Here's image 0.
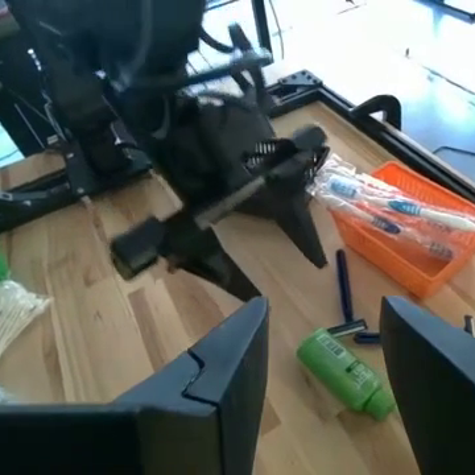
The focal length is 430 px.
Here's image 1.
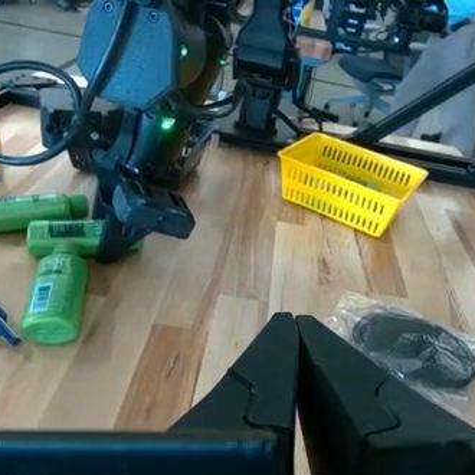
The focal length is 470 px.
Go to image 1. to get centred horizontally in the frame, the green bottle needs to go right.
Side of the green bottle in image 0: right.
